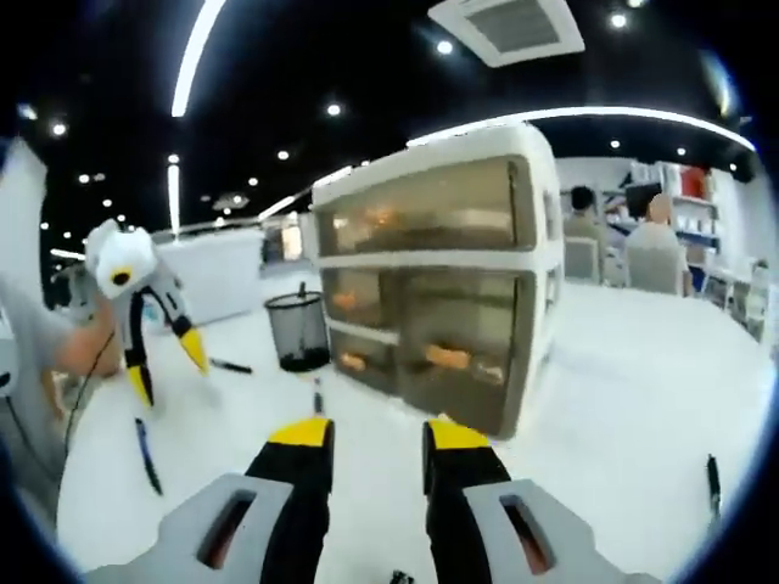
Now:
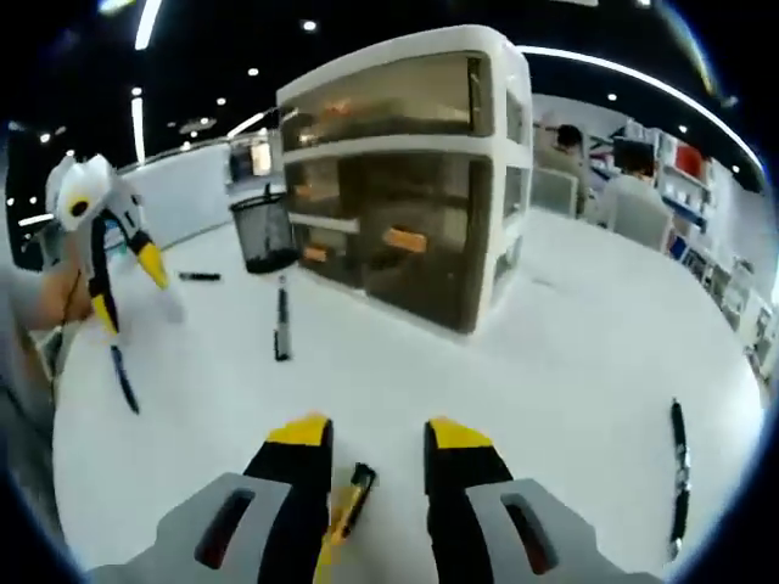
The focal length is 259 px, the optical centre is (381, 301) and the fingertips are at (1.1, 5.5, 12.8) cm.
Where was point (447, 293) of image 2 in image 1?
[489, 403]
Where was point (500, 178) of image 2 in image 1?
[542, 287]
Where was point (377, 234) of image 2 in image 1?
[417, 344]
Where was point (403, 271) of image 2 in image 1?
[443, 383]
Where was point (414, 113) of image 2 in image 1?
[454, 224]
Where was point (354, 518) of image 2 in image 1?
out of view
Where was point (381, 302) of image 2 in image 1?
[419, 411]
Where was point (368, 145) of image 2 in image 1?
[408, 259]
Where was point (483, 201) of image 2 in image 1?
[526, 316]
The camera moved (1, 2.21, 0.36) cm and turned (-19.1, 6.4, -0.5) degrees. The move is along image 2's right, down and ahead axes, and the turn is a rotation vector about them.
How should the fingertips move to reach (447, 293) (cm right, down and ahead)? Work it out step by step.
Match in image 1: (489, 403)
Lens distortion: too large to triangulate
Depth by eye ≈ 18.5 cm
Right of the camera = (x − centre x) × depth / focal length = (447 − 381) × 18.5 / 259 = 4.7 cm
Down from the camera = (y − centre y) × depth / focal length = (293 − 301) × 18.5 / 259 = -0.6 cm
Offset = (right, down, depth) − fingertips = (4.7, -0.6, 18.5) − (1.1, 5.5, 12.8) = (3.6, -6.1, 5.7) cm
Between the fingers? no
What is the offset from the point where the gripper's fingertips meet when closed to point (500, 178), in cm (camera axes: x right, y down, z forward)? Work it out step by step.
Match in image 1: (542, 287)
Lens distortion: too large to triangulate
Depth by eye ≈ 13.3 cm
Right of the camera ≈ 7.3 cm
Down from the camera ≈ -7.6 cm
Offset = (right, down, depth) − fingertips = (7.3, -7.6, 13.3) − (1.1, 5.5, 12.8) = (6.2, -13.1, 0.5) cm
Between the fingers? no
